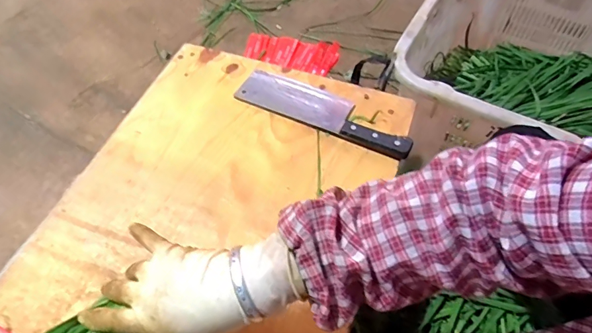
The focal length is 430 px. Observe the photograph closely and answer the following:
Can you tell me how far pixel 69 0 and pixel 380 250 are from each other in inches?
60.19

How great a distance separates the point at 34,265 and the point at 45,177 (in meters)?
0.618

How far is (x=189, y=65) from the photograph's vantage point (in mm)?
696

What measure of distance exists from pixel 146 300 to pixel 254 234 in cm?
16.7

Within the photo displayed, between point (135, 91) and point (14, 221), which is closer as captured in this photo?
point (14, 221)

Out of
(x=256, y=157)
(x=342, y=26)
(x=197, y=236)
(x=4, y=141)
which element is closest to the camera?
(x=197, y=236)

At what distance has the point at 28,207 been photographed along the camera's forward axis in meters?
1.025

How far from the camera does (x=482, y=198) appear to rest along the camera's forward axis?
0.320 metres

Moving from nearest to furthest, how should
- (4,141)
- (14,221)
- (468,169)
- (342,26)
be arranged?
(468,169) → (14,221) → (4,141) → (342,26)

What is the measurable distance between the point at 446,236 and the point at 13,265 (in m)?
0.500

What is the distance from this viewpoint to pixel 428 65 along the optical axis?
3.267 feet

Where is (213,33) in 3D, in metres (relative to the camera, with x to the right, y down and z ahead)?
(-0.257, -0.421, 1.356)

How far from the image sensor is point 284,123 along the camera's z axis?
0.621 m

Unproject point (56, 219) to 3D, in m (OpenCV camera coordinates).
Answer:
(-0.301, 0.066, 0.557)

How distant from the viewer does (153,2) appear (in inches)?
56.03

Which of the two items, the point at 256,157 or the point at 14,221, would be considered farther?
the point at 14,221

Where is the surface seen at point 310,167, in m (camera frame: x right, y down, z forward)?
(0.020, 0.001, 0.577)

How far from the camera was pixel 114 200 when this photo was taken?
1.848 ft

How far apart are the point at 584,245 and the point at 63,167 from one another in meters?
1.112

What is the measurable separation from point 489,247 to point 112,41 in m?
1.296

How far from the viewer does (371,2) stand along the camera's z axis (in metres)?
1.324

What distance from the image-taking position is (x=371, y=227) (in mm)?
350

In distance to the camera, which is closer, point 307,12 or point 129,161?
point 129,161
